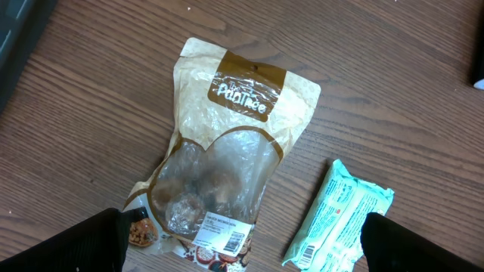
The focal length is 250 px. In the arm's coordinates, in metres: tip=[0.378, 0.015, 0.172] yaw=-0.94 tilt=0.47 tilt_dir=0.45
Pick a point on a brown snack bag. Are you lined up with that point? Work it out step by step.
Brown snack bag: pixel (246, 102)
Where the gripper would land: (227, 171)
Offset right in the picture ≈ 0.018 m
Offset up in the picture ≈ 0.070 m
Picture right, in the arm's axes = (cos(yaw), sin(yaw)) = (cos(-0.94), sin(-0.94)) = (0.590, -0.808)
Picture up, in the arm's axes = (-sin(yaw), cos(yaw)) = (0.808, 0.590)
Move = offset right * picture right + offset up * picture up = 0.018 * (0.590, -0.808) + 0.070 * (0.808, 0.590) = (0.067, 0.027) m
New position = tip + move = (0.378, 0.015) + (0.067, 0.027) = (0.445, 0.042) m
Length of the move = sqrt(0.067^2 + 0.027^2) = 0.072 m
Lined up (within 0.02 m)? 0.072 >= 0.02, so no
